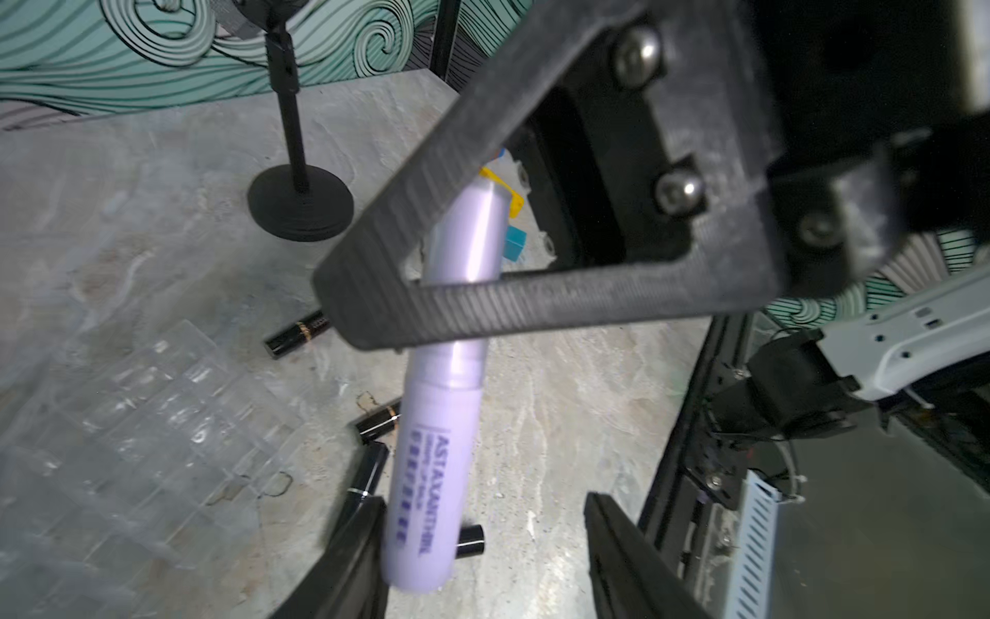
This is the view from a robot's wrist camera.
[INFO] hand-cam up/down offset from the tool axis to the lavender tube at (428, 482): Up 27 mm.
[INFO] end effector lateral offset to the lavender tube at (428, 482): Left 13 mm.
[INFO] the lavender tube at (428, 482) range from camera: 71 mm.
